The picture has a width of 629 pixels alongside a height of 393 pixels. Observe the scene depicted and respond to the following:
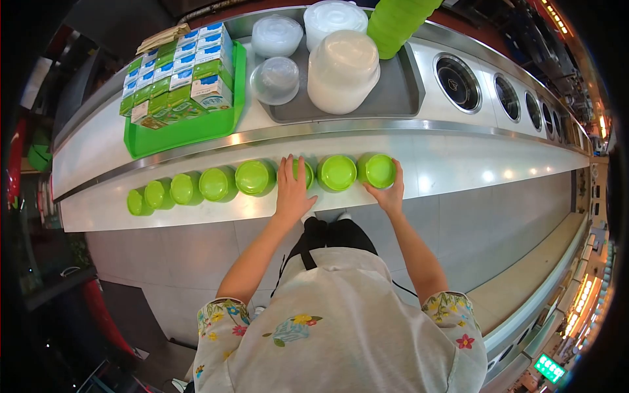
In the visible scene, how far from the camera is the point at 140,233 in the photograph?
1222 mm

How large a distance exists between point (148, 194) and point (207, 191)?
23.6cm

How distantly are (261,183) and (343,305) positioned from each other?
1.150ft

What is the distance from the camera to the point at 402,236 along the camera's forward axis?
46.8 cm

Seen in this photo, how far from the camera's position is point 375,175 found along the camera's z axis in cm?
51.2

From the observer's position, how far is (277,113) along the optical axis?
1.431 feet

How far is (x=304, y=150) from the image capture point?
0.567m

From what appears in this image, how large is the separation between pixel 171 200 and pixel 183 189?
0.215 feet

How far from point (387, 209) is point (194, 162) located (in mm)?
581

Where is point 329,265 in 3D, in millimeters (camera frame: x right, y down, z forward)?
(31, 154, 433)

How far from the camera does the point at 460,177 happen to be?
1.937ft

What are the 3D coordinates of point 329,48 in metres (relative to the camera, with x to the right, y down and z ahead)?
(0.022, -0.241, 0.265)

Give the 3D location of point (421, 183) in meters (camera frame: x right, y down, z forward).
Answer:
(0.340, -0.040, 0.583)

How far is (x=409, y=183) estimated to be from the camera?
1.913ft

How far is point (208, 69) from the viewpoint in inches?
12.42

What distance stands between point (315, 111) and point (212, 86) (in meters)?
0.236

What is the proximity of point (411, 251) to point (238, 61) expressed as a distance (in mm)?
625

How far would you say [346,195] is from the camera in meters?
0.588
